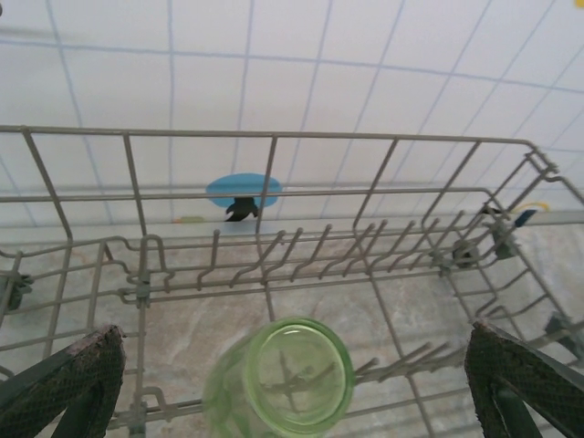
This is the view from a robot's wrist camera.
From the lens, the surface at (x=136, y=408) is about 249 mm away.
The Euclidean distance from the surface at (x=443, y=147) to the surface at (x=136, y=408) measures 411 mm.
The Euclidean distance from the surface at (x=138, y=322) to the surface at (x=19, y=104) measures 211 mm.
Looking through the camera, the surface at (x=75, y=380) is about 75 mm away.
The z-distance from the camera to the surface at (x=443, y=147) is 432 mm.
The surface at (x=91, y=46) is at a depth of 273 mm.
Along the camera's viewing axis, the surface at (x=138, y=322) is 324 mm out.
